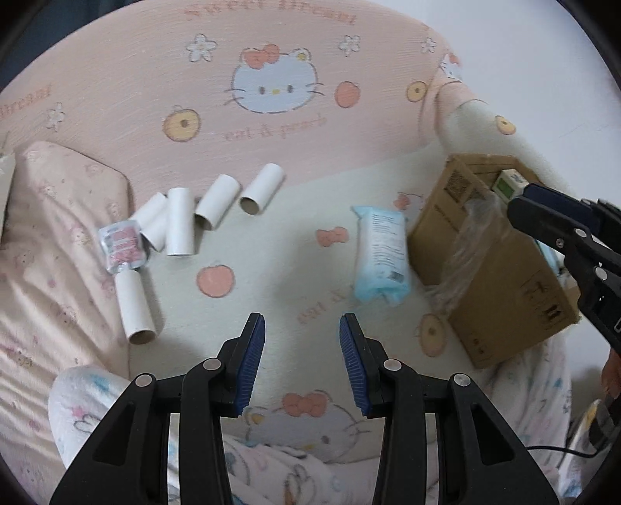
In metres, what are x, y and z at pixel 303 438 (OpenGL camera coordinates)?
(-0.004, -0.205, -0.217)

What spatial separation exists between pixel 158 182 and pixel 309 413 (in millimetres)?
436

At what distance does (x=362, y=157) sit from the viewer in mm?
508

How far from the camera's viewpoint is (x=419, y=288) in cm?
33.9

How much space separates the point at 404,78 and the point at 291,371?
66.1cm

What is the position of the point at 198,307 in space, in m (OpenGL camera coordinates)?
(-0.145, -0.065, -0.293)

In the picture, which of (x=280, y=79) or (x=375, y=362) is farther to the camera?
(x=280, y=79)

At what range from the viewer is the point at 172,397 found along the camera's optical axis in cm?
6.1

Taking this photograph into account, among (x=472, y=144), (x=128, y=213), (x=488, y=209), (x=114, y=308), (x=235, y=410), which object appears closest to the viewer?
(x=235, y=410)

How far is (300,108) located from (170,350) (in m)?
0.48

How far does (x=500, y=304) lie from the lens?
0.707 ft

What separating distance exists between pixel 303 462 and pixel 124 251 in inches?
14.01

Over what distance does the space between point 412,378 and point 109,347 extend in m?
0.31

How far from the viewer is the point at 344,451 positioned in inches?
8.18

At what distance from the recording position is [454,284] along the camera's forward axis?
0.28m

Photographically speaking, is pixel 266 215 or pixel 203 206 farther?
pixel 266 215

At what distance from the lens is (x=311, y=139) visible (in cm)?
45.5

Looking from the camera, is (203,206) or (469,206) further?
(203,206)

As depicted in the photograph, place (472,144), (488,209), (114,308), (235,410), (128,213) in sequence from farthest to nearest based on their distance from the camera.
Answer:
1. (472,144)
2. (128,213)
3. (114,308)
4. (488,209)
5. (235,410)

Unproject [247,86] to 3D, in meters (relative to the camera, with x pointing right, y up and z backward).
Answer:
(-0.107, 0.313, -0.344)

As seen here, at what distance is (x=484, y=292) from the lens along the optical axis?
235mm

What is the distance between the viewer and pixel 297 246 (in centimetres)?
36.6

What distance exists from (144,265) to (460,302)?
46.9 centimetres
